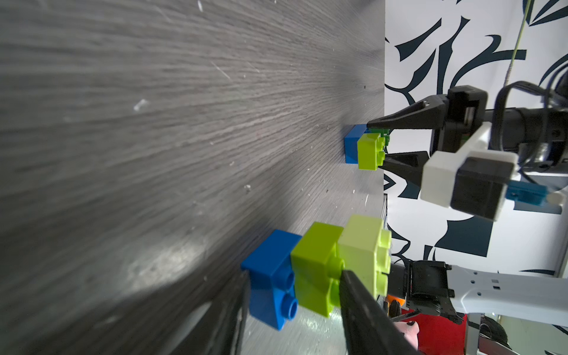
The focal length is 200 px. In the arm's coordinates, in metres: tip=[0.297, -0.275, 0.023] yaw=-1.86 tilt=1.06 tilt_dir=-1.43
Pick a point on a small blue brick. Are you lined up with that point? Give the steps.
Small blue brick: at (273, 306)
Where the gripper would land if lowered vertically: (287, 284)
Offset right in the picture: about -0.014 m
Offset up in the picture: about -0.001 m
Picture right, in the arm's axes = (cos(yaw), sin(yaw)) = (cos(-1.86), sin(-1.86)) = (-0.285, -0.958)
Picture up, in the arm's axes = (-sin(yaw), cos(yaw)) = (0.958, -0.285)
Move = offset right * picture right + offset up * picture up = -0.014 * (-0.285, -0.958) + (-0.001) * (0.958, -0.285) = (0.003, 0.014) m
Goal = tip + move = (0.297, -0.275) + (0.003, 0.014) = (0.300, -0.261) m
Distance to move = sqrt(0.003^2 + 0.014^2) = 0.014 m
Lined up (within 0.02 m)? 0.014 < 0.02, so yes
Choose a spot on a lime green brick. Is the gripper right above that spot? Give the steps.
Lime green brick: at (318, 266)
Where the gripper would land if lowered vertically: (287, 284)
Offset right in the picture: about -0.002 m
Offset up in the picture: about 0.014 m
Picture right, in the arm's axes = (cos(yaw), sin(yaw)) = (cos(-1.86), sin(-1.86)) = (-0.285, -0.958)
Picture up, in the arm's axes = (-sin(yaw), cos(yaw)) = (0.958, -0.285)
Move = offset right * picture right + offset up * picture up = -0.002 * (-0.285, -0.958) + 0.014 * (0.958, -0.285) = (0.014, -0.002) m
Goal = tip + move = (0.297, -0.275) + (0.014, -0.002) = (0.311, -0.277) m
Distance to move = sqrt(0.014^2 + (-0.002)^2) = 0.014 m
Lined up (within 0.02 m)? 0.014 < 0.02, so yes
